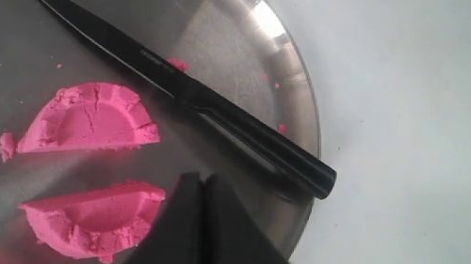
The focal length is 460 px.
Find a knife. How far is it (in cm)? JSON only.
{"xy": [299, 166], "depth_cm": 30.3}
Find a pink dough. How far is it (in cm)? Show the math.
Position in the image: (100, 223)
Endpoints: (38, 239), (155, 214)
Span in the image = sqrt((155 - 38)^2 + (239 - 214)^2) = 120 px
Physical span: about 6.0 cm
Distance = focal length * physical span / span in the image = 460 * 6.0 / 120 = 23.0 cm
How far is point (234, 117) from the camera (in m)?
0.30
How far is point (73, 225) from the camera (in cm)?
22.8
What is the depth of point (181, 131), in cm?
30.3
